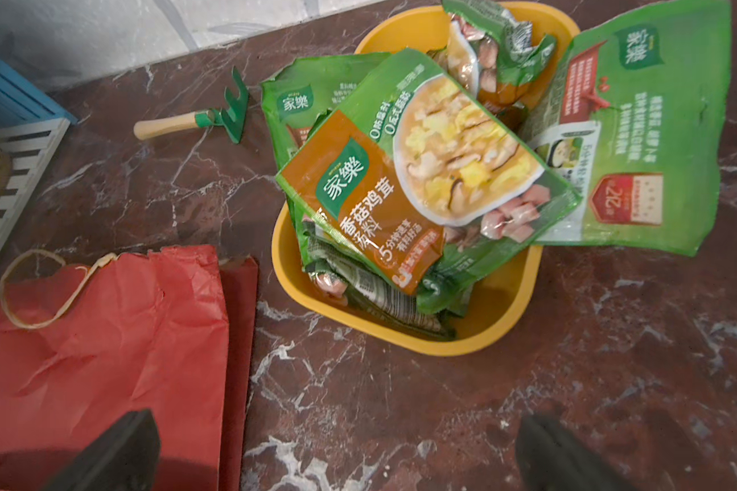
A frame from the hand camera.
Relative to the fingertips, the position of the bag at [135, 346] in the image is higher.
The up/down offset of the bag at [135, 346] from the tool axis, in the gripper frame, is 15.3 centimetres down.
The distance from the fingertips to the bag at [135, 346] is 28.7 centimetres.
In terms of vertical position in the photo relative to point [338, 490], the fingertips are further up.
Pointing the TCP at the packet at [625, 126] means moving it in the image up.
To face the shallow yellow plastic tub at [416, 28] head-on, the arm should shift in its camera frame up.
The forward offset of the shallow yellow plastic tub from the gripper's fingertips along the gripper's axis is 29.0 centimetres.
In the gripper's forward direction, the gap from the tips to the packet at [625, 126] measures 12.2 centimetres.
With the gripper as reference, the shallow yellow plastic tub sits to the right.
